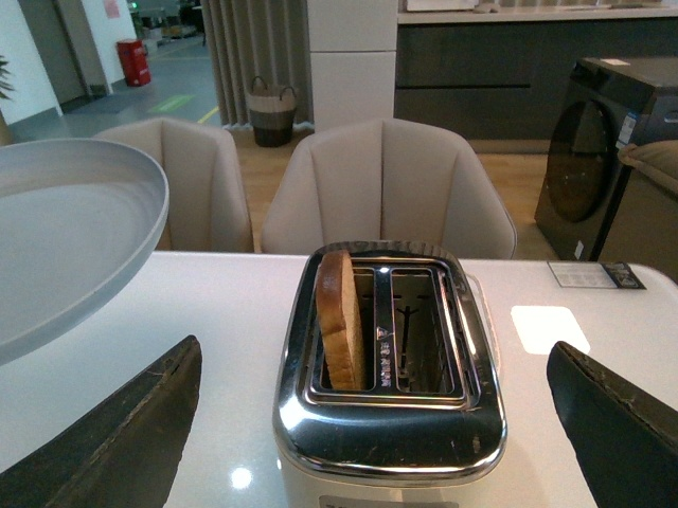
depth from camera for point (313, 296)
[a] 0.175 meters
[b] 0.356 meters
b
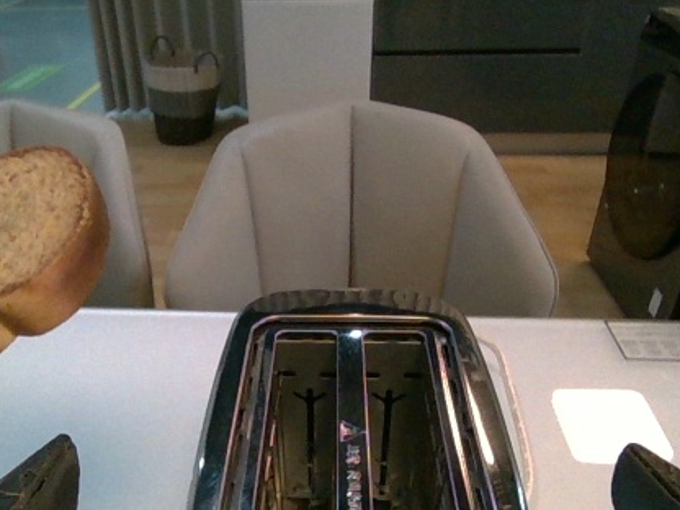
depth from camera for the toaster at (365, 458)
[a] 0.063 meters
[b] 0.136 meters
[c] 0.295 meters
c
